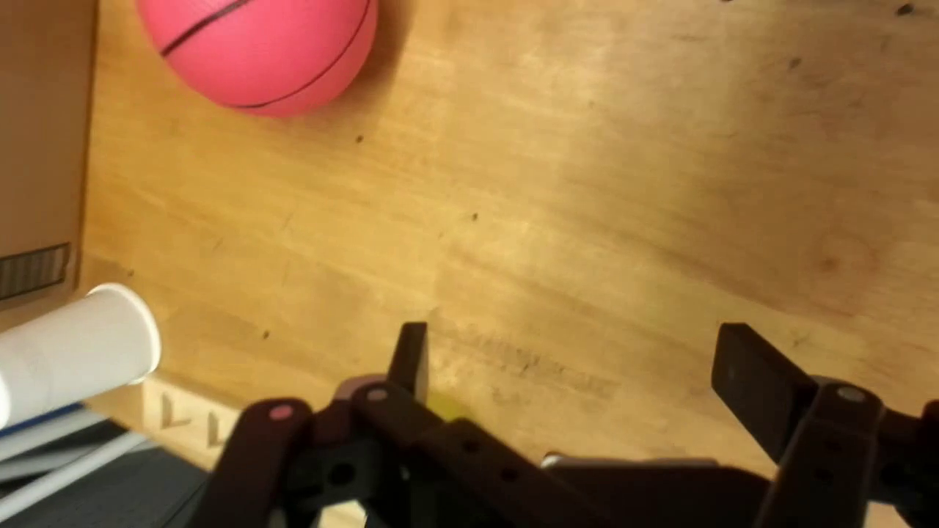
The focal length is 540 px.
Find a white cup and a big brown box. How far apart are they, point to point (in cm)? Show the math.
White cup: pixel (83, 350), depth ≈ 39.2 cm
Big brown box: pixel (47, 26), depth ≈ 36.6 cm
Offset across the image ≈ 22.4 cm
Depth offset = 39.2 − 36.6 = 2.6 cm
Total distance = √(offset across the image² + depth offset²) = √(22.4² + 2.6²) = 22.6 cm
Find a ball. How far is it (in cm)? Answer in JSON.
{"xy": [268, 56], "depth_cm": 25.2}
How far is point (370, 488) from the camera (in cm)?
11.6
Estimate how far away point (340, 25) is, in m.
0.262
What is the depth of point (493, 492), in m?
0.081
